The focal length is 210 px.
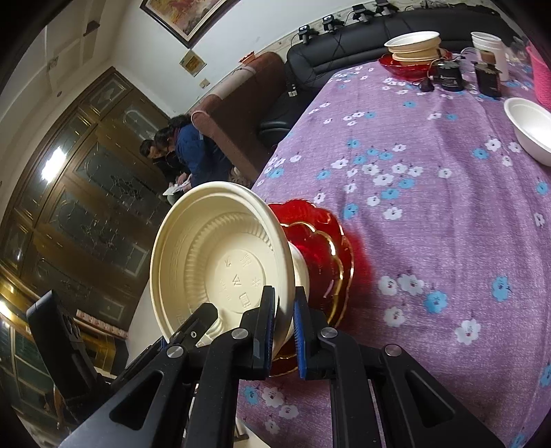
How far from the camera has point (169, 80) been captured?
194.7 cm

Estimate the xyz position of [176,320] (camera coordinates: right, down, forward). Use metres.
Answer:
(-0.097, 0.077, 0.169)

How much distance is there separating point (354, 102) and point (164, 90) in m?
3.126

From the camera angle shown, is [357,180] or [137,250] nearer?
[357,180]

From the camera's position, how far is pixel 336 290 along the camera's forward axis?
0.578 ft

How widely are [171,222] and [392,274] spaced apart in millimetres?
208

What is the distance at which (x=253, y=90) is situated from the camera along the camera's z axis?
124.0cm

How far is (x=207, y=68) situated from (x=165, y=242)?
2528mm

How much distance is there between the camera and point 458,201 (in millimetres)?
168

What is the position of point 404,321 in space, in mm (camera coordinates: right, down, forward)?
(106, 72, 150)

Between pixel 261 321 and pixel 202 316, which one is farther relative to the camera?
pixel 202 316

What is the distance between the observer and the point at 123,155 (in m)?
2.174

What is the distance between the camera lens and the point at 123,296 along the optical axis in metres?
2.277

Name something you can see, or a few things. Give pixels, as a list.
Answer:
- red plate [410, 71]

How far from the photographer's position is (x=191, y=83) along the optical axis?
1.971 meters

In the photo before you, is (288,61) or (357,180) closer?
(357,180)

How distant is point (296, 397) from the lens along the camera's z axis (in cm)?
15.7

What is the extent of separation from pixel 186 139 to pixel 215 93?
402 millimetres
